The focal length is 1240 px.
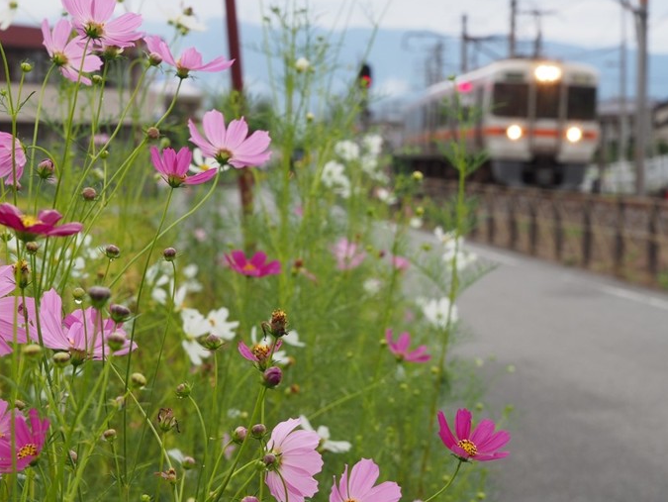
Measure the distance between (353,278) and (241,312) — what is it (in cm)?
232

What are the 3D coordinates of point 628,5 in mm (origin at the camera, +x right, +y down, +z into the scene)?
(5461, -4547, 23151)

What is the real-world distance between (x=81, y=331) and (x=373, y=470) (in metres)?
0.37

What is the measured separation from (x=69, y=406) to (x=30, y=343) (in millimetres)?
179

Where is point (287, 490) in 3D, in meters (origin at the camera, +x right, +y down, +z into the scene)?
(-0.05, 0.25, 1.31)

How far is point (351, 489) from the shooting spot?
4.64ft

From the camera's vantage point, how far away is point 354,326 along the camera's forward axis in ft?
13.6

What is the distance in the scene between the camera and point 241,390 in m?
2.82

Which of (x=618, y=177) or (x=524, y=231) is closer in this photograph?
(x=524, y=231)

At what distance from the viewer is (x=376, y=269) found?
5530mm

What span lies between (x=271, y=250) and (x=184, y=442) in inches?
43.1

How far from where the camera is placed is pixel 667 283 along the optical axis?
14389 millimetres

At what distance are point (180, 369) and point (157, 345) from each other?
0.76 feet

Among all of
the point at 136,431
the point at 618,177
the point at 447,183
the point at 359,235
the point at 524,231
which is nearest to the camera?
the point at 136,431

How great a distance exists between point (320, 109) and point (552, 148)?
69.7 ft

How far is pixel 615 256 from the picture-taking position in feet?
53.2

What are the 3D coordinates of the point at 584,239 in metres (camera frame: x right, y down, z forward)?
(3.44, -0.16, 17.10)

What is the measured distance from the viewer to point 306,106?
3.77 meters

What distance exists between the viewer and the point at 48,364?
1304 millimetres

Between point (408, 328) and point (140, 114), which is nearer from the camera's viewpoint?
point (140, 114)

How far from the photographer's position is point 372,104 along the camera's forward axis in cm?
442

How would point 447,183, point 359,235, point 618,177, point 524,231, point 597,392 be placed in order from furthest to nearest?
point 618,177 → point 447,183 → point 524,231 → point 597,392 → point 359,235

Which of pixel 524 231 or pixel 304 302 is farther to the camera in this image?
pixel 524 231
